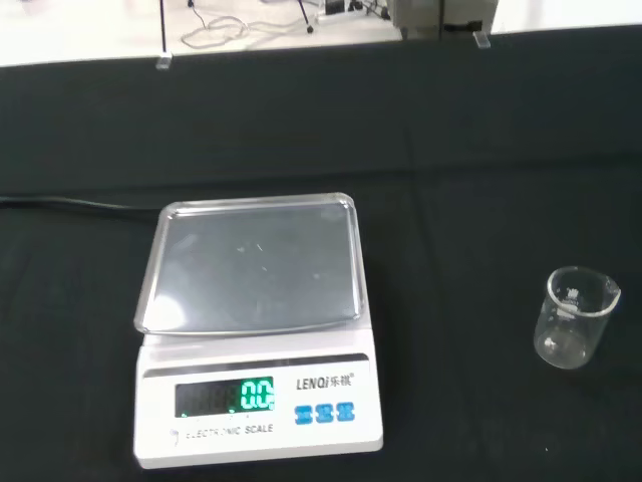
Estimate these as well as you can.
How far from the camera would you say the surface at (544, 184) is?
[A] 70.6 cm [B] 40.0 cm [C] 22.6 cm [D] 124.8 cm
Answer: A
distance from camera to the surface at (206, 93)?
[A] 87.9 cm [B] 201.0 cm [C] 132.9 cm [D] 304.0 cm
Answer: A
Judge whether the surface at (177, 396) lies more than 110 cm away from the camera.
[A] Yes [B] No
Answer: B
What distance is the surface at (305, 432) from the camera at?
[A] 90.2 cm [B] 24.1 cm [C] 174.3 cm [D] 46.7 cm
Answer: D
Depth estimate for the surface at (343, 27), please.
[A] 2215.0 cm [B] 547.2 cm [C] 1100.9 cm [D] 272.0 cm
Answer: D
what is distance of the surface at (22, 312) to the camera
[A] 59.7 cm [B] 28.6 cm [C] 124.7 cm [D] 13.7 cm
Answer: A
